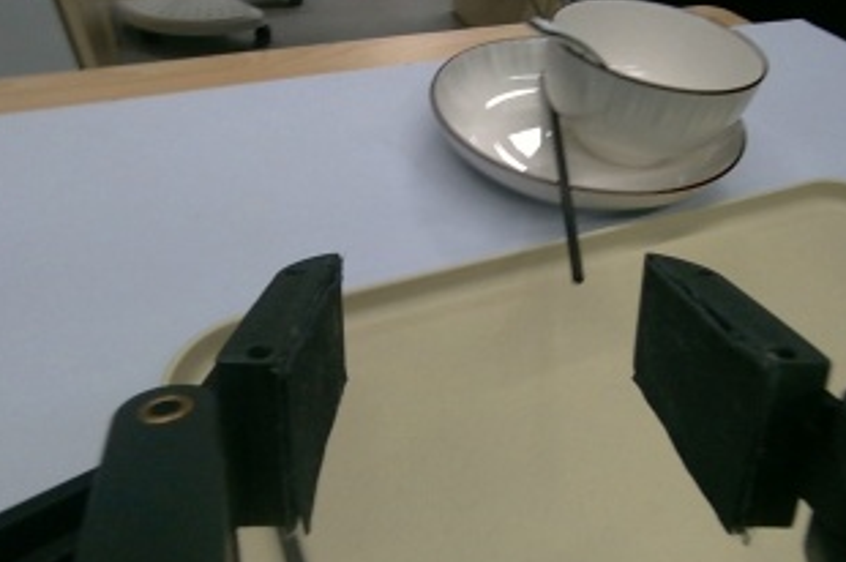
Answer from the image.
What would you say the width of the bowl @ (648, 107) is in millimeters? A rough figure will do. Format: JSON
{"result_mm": 100}
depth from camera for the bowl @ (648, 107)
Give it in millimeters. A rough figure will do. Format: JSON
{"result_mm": 281}
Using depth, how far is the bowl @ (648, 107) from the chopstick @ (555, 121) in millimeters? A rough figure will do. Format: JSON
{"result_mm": 55}
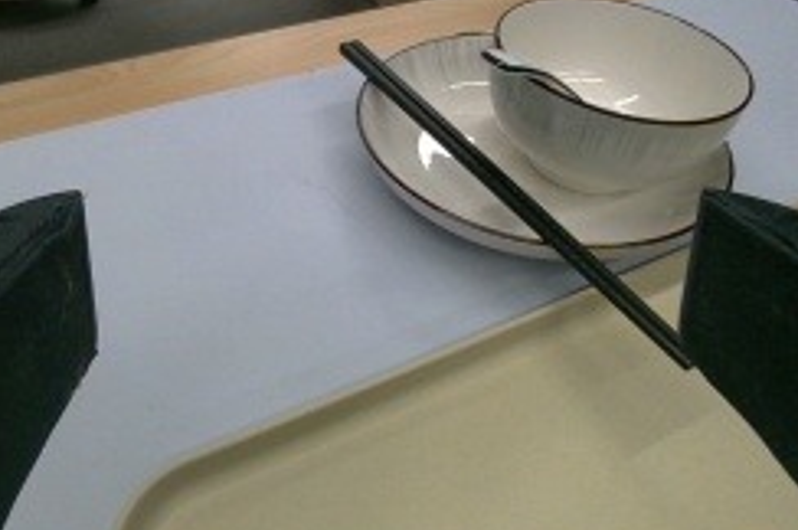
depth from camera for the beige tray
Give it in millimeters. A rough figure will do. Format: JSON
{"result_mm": 243}
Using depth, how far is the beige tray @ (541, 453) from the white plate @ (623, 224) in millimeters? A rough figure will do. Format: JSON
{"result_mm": 127}
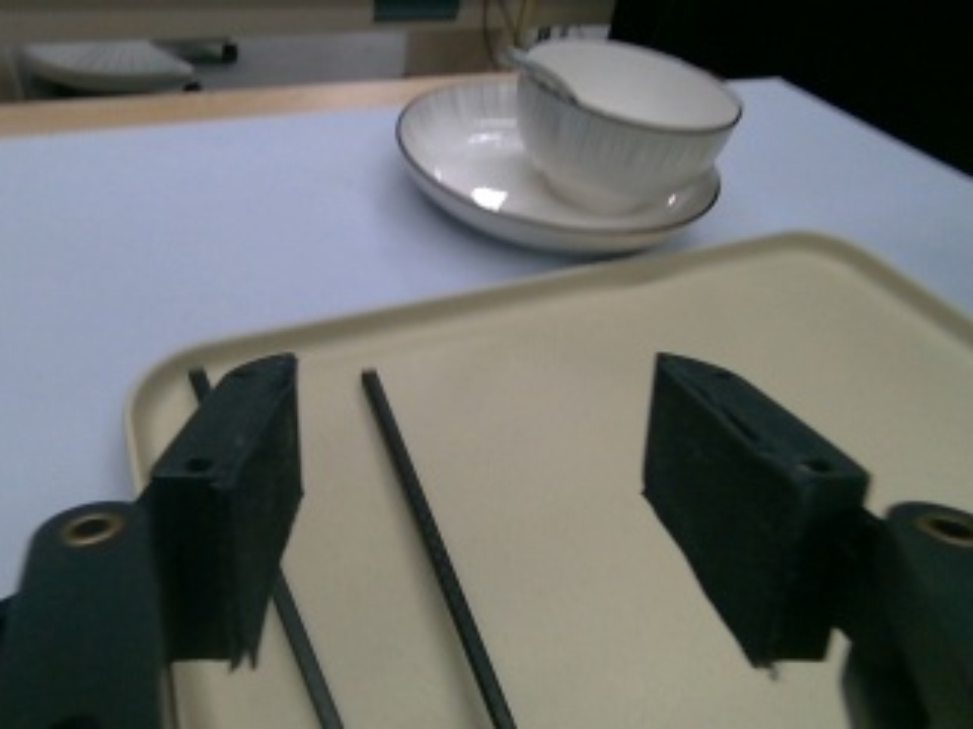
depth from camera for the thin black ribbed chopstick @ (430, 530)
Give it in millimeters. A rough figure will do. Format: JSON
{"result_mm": 209}
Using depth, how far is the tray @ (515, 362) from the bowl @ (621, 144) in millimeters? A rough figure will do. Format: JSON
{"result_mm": 120}
